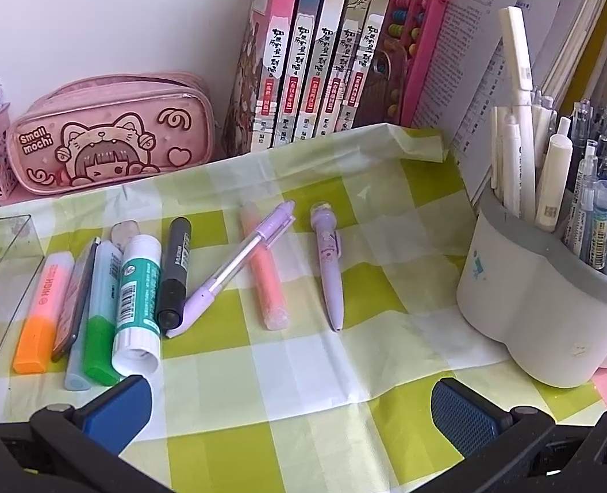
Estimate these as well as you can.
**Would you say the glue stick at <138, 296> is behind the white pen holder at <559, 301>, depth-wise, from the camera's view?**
Yes.

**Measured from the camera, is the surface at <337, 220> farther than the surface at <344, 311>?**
Yes.

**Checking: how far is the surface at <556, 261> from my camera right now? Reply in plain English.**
Roughly 0.200 m from the viewpoint.

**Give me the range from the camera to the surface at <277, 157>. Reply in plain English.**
Maybe 0.363 m.

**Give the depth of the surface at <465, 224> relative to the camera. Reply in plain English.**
Looks like 0.338 m.

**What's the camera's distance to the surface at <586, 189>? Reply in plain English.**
0.178 m, roughly.

